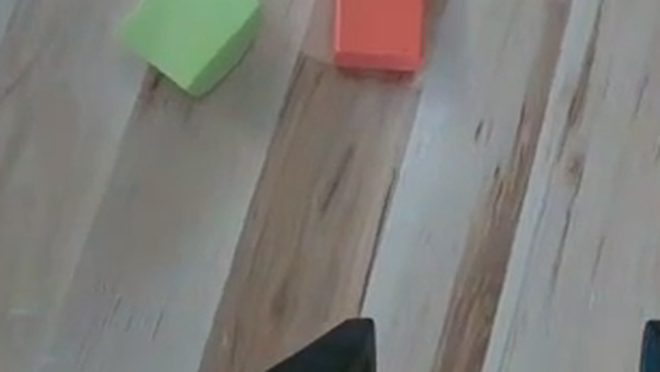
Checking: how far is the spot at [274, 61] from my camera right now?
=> Measured from the camera, the spot at [274, 61] is 24.7 centimetres away.
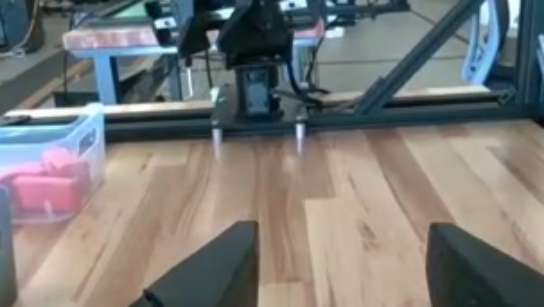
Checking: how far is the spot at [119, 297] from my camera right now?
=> Measured from the camera, the spot at [119, 297] is 44.4 centimetres away.
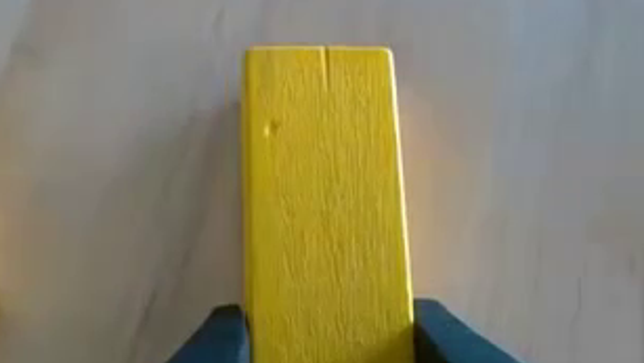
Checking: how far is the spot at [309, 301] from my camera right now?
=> Measured from the camera, the spot at [309, 301] is 9.2 centimetres away.
